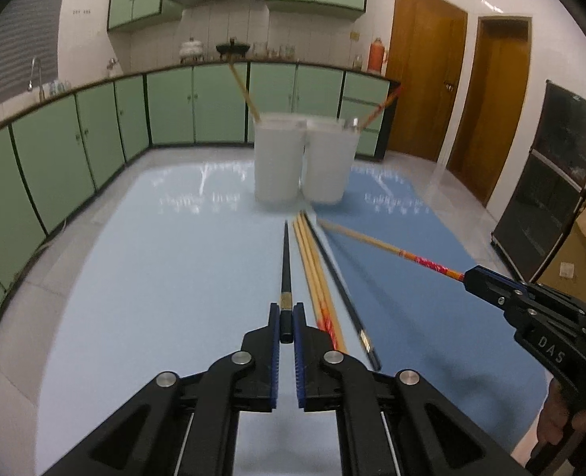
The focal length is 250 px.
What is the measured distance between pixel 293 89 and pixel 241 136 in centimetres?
59.2

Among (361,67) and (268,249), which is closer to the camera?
(268,249)

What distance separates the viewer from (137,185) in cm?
38.2

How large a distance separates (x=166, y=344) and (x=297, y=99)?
1927 mm

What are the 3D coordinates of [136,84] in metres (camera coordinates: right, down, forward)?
(-1.272, -1.285, 1.409)

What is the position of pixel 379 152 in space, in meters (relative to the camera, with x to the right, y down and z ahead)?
(0.756, -0.745, 1.953)

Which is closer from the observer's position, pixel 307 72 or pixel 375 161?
pixel 307 72

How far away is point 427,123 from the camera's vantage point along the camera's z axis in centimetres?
220.3

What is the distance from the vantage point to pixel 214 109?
1.743 meters

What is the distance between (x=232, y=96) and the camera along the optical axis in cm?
167.5

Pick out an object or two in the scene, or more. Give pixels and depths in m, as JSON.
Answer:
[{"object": "worktop", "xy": [146, 275], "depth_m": 0.236}]

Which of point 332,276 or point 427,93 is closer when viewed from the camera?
point 332,276

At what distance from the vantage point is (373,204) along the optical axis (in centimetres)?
39.9

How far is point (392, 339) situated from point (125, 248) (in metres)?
0.329

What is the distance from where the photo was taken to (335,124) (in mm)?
358

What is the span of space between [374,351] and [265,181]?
26.3cm

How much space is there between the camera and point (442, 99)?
1.988 meters

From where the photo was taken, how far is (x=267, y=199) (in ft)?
1.199
